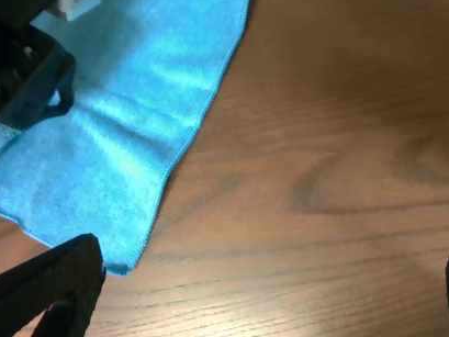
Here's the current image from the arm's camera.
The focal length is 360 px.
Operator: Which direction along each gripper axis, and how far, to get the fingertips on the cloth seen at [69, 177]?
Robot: left by 18.0 centimetres / down by 9.0 centimetres / forward by 19.6 centimetres
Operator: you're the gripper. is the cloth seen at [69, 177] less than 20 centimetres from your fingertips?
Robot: no
